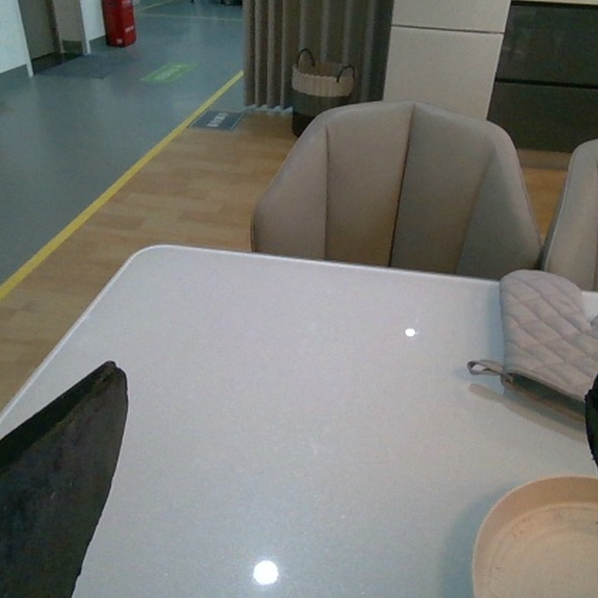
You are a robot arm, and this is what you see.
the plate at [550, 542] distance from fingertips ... 42.4 cm.
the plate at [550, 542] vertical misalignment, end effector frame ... 33.1 cm down.
